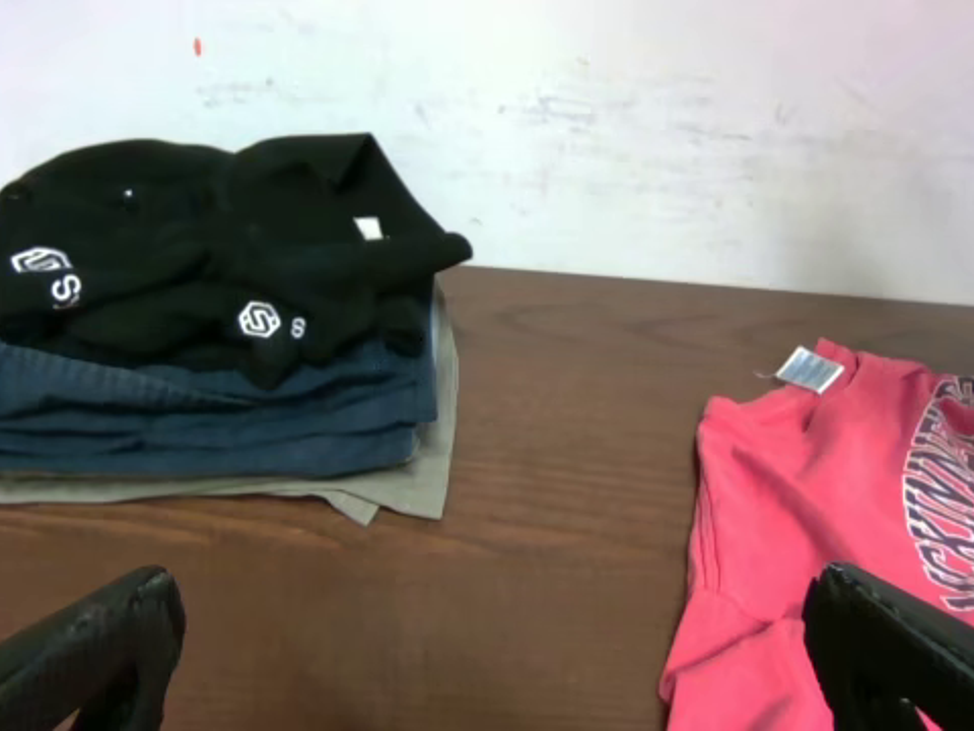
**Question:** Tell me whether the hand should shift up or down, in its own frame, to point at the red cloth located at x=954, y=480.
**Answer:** Move the gripper down.

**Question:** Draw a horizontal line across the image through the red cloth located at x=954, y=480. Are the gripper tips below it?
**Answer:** Yes.

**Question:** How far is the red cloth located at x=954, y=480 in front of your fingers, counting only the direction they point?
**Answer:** The red cloth located at x=954, y=480: 25.6cm.

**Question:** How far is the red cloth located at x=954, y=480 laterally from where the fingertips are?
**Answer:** Roughly 27.9cm right.

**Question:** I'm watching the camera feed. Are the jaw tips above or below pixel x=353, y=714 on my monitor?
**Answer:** The jaw tips appear above pixel x=353, y=714 in the photo.

